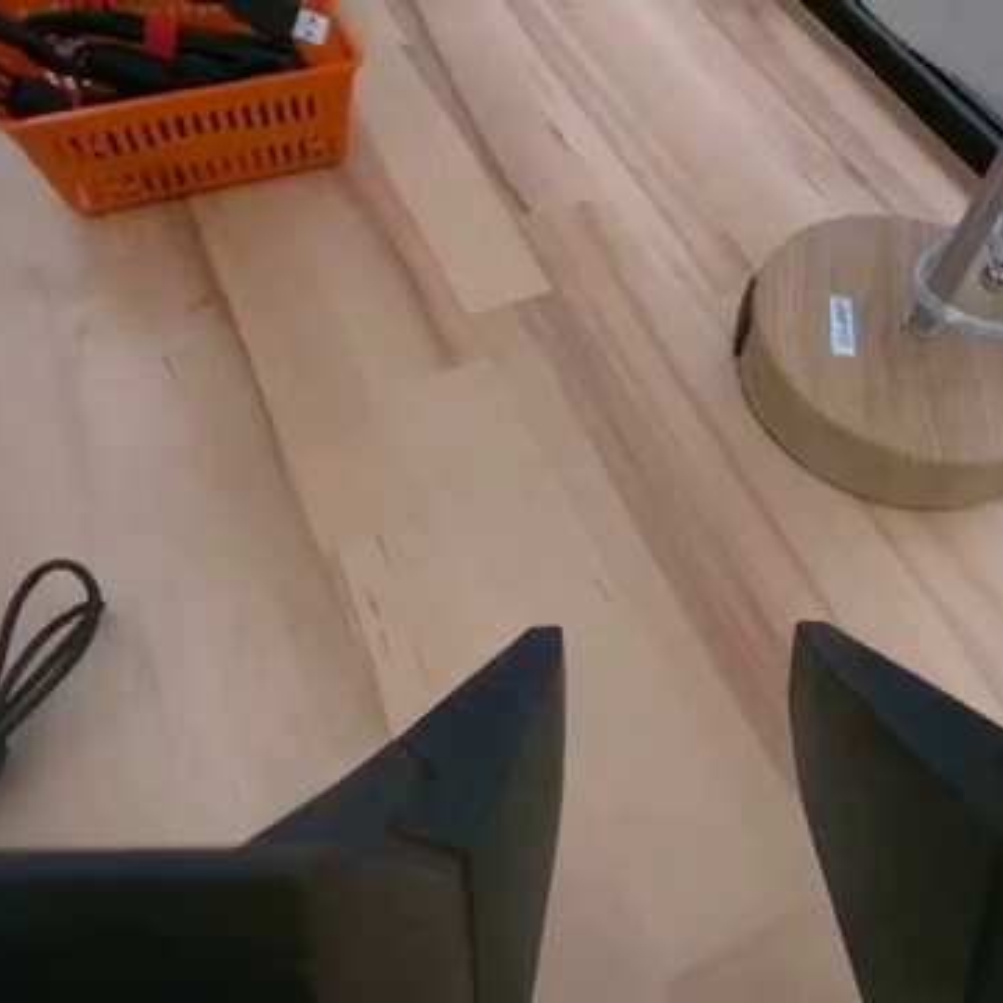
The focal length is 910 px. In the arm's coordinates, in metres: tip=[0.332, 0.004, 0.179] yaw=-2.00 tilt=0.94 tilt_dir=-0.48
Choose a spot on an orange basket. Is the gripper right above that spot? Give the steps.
Orange basket: pixel (157, 149)
Spot straight below the gripper: (590, 922)
Offset right in the image ~ -0.195 m
Offset up in the image ~ 0.298 m
Image right, in the arm's axes = (cos(yaw), sin(yaw)) = (cos(-2.00), sin(-2.00)) = (-0.416, -0.909)
Image up, in the arm's axes = (-sin(yaw), cos(yaw)) = (0.909, -0.416)
Move = offset right * image right + offset up * image up = -0.195 * (-0.416, -0.909) + 0.298 * (0.909, -0.416) = (0.352, 0.053) m
Target = tip + move = (0.332, 0.004) + (0.352, 0.053) = (0.684, 0.057) m
Length of the move = sqrt(0.352**2 + 0.053**2) = 0.356 m
Lined up (within 0.02 m)? 0.356 >= 0.02, so no
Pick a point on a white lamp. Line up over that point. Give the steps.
White lamp: pixel (915, 408)
Spot straight below the gripper: (590, 922)
Offset right in the image ~ 0.122 m
Offset up in the image ~ 0.180 m
Image right, in the arm's axes = (cos(yaw), sin(yaw)) = (cos(-2.00), sin(-2.00)) = (-0.416, -0.909)
Image up, in the arm's axes = (-sin(yaw), cos(yaw)) = (0.909, -0.416)
Move = offset right * image right + offset up * image up = 0.122 * (-0.416, -0.909) + 0.180 * (0.909, -0.416) = (0.113, -0.186) m
Target = tip + move = (0.332, 0.004) + (0.113, -0.186) = (0.445, -0.182) m
Length of the move = sqrt(0.113**2 + (-0.186)**2) = 0.218 m
Lined up to begin with (within 0.02 m)? 0.218 >= 0.02, so no
